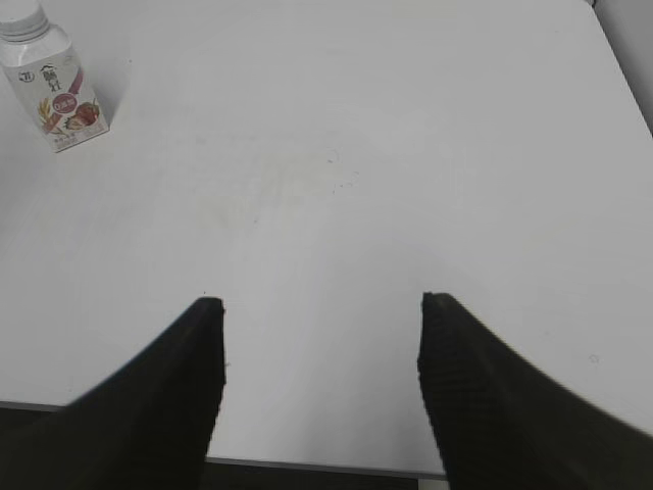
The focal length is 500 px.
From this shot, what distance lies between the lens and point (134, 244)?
1.361 ft

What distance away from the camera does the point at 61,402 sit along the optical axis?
337 millimetres

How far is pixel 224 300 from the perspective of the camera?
1.262 ft

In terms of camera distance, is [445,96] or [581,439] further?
[445,96]

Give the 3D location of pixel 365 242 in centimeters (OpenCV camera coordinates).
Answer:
(3.1, 1.4, 42.0)

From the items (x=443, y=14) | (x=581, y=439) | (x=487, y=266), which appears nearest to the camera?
(x=581, y=439)

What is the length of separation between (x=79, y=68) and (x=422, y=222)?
0.310m

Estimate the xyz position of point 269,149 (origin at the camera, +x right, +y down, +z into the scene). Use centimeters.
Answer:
(-5.7, -7.4, 48.4)

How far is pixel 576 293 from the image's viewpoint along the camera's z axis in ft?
1.291

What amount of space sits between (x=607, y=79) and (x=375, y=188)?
12.18 inches

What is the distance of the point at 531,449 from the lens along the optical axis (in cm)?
6.3

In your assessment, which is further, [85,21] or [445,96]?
[85,21]

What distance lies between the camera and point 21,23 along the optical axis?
36.5cm

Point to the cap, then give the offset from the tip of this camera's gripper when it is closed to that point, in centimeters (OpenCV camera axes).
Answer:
(23, 21), offset (-22.0, -17.3, 24.4)

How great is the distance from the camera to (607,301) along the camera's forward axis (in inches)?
15.34

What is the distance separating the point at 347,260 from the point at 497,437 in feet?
1.094

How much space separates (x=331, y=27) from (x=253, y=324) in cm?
39.7

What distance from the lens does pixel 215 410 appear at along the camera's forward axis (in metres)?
0.113
